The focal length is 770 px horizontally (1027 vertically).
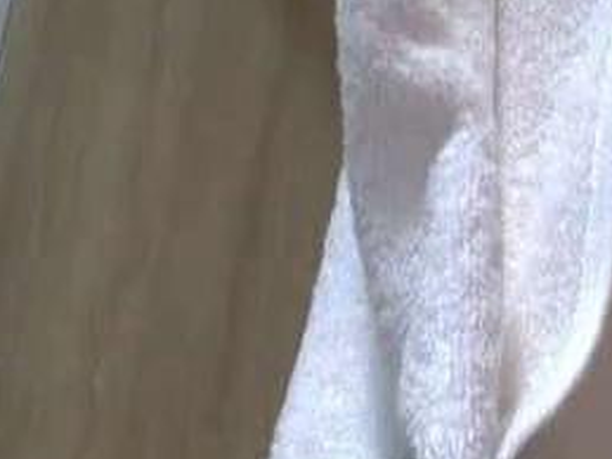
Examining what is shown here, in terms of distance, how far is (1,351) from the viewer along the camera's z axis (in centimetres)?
96.3

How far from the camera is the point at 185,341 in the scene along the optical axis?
3.506 ft

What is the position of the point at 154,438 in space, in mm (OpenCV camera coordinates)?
(-193, 207, 1045)

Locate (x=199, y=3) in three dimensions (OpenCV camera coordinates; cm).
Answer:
(-14.0, -23.3, 108.2)

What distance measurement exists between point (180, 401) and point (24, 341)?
20.4cm

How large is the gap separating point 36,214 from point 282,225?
331mm

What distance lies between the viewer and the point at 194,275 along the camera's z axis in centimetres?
107.5

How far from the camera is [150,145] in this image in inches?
41.31

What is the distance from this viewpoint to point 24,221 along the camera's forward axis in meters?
0.98

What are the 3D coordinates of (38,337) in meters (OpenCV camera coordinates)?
(-0.317, 0.098, 0.982)

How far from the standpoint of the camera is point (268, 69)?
1.13m

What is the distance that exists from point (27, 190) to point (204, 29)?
0.923ft

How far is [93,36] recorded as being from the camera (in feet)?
3.33

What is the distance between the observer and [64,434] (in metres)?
0.99

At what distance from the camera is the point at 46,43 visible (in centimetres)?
98.6
